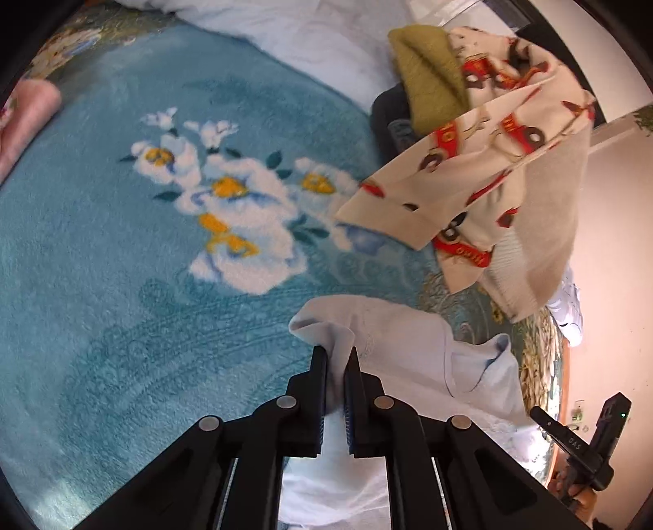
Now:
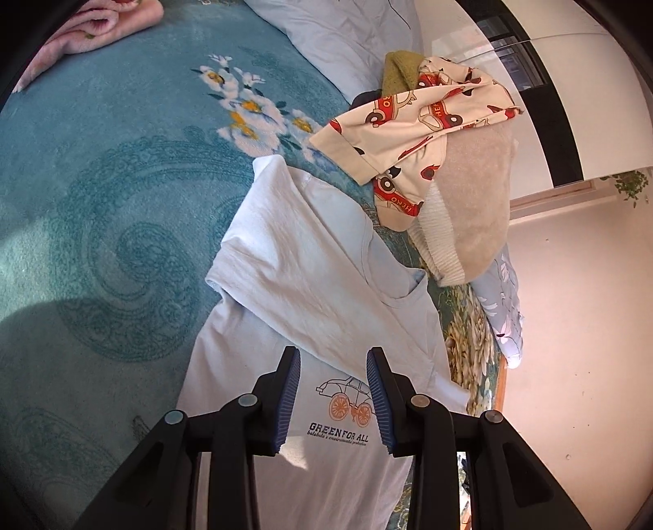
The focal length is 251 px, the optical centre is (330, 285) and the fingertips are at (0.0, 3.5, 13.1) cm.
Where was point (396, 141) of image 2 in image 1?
[463, 185]
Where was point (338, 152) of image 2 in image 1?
[383, 218]
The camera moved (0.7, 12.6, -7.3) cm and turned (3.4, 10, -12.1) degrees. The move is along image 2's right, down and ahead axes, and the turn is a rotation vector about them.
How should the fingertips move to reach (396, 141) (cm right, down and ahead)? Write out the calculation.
Same point in image 1: (463, 185)
Lens distortion: too large to triangulate
Depth ≈ 26.0 cm
Right of the camera ≈ 8.0 cm
Down from the camera ≈ -17.5 cm
From the fingertips = (right, down, depth) - fingertips = (8.0, -17.5, 26.0) - (0.0, 3.5, 13.1) = (8.0, -21.0, 12.9) cm
If I closed now, would that point be between the fingertips? no
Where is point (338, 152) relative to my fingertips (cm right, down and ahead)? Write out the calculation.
Same point in image 1: (383, 218)
Lens distortion: too large to triangulate
Depth ≈ 27.3 cm
Right of the camera ≈ 0.9 cm
Down from the camera ≈ -16.1 cm
From the fingertips = (right, down, depth) - fingertips = (0.9, -16.1, 27.3) - (0.0, 3.5, 13.1) = (0.9, -19.6, 14.2) cm
If I closed now, would that point be between the fingertips? no
